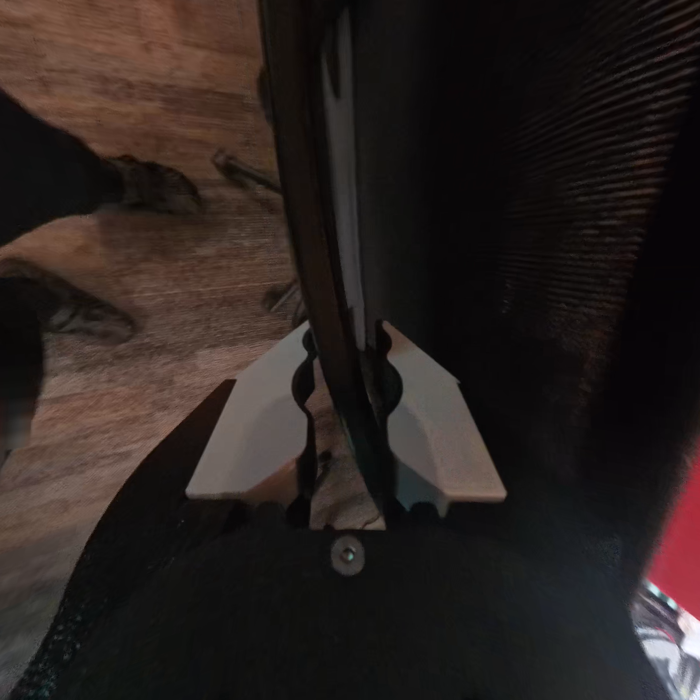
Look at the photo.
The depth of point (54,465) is 33.4 inches.
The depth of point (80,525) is 36.2 inches.
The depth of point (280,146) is 3.2 inches.
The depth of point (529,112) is 3.9 inches.
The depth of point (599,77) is 3.2 inches.
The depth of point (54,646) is 1.7 inches.
